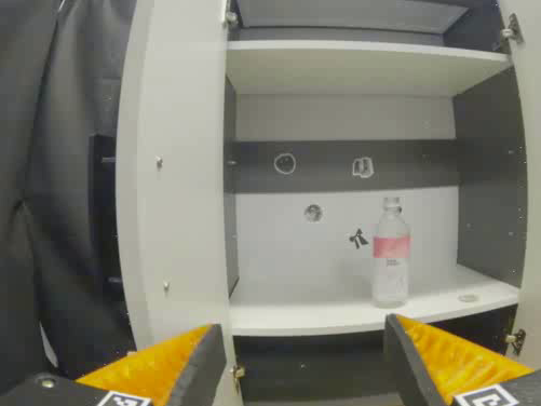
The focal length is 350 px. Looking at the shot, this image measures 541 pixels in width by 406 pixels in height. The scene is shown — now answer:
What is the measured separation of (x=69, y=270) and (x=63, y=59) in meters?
0.489

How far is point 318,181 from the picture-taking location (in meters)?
0.573

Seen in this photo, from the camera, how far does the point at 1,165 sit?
0.536 meters

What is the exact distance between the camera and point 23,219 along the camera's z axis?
1.769 feet

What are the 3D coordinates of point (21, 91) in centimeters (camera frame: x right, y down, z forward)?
(-54.0, -24.0, 55.9)

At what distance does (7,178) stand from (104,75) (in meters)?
0.319

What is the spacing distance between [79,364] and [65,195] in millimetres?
387

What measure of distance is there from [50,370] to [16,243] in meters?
0.301

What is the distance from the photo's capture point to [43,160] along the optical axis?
1.841 ft

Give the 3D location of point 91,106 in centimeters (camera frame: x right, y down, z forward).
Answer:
(-37.3, -21.0, 61.6)

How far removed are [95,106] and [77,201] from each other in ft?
0.731

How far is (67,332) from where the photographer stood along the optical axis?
0.548 m

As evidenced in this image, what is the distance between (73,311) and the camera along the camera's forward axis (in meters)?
0.554

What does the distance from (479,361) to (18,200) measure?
718 mm

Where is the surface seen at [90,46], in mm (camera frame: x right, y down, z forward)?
(-405, -367, 609)

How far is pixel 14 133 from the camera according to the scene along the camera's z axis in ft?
1.804

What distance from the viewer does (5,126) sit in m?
0.545

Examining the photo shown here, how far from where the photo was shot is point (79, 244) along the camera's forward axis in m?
0.565
